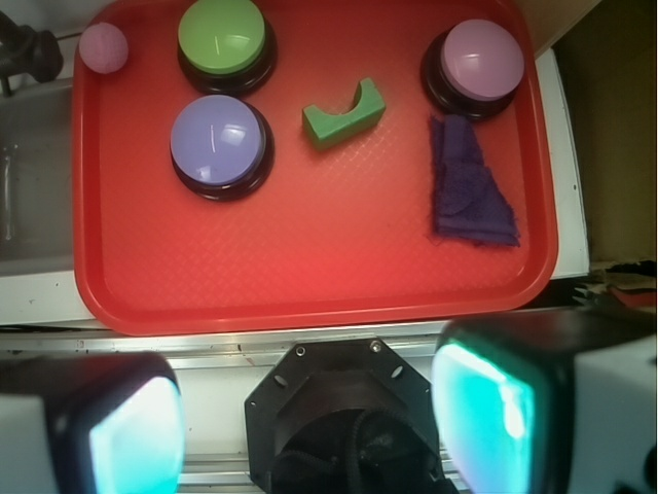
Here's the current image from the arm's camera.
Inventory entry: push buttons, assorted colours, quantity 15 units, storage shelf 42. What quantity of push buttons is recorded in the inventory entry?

15 units

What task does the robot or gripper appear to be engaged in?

Handling objects on a tabletop tray

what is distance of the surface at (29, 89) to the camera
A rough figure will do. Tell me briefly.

Somewhere near 31 cm.

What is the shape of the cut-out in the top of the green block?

A semicircular arch

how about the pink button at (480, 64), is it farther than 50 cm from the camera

no

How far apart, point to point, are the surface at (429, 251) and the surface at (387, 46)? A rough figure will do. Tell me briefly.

About 20 cm.

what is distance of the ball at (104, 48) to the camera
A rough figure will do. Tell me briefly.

Its depth is about 27 cm.

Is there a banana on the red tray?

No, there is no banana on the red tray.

